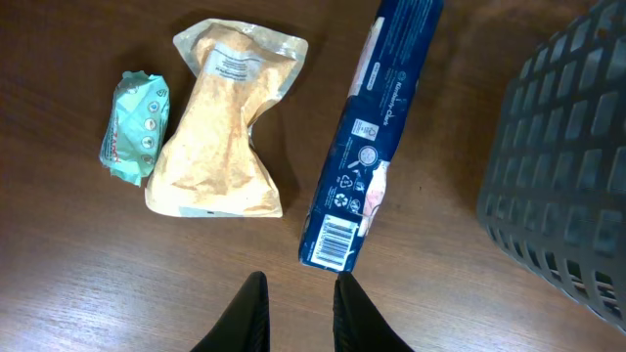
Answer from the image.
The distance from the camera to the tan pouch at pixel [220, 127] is 33 centimeters.
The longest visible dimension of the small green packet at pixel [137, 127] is 11 centimeters.
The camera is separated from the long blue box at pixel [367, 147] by 28 centimeters.
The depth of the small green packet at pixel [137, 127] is 32 centimeters.
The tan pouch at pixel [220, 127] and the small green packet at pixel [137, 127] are 8 centimeters apart.
